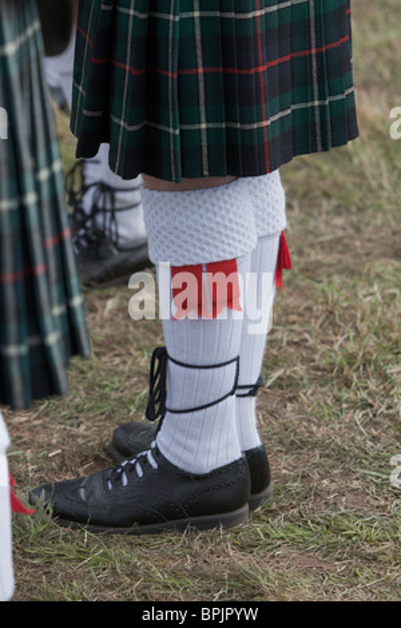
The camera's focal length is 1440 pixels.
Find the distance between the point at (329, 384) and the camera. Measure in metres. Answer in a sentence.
The distance from the camera to the point at (329, 384) is 2.349 m.
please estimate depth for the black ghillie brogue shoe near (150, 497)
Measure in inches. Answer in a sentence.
In camera coordinates, the black ghillie brogue shoe near (150, 497) has a depth of 77.3 in.
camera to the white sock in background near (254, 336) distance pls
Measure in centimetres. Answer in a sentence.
The white sock in background near (254, 336) lies at roughly 195.3 cm from the camera.
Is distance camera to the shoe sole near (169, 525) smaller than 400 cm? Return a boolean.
True
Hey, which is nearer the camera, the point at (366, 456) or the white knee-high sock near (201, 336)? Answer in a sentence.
The nearer to the camera, of the point at (366, 456) and the white knee-high sock near (201, 336), is the white knee-high sock near (201, 336).
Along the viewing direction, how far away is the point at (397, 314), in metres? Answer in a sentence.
From the lens, the point at (397, 314) is about 2.516 m away.
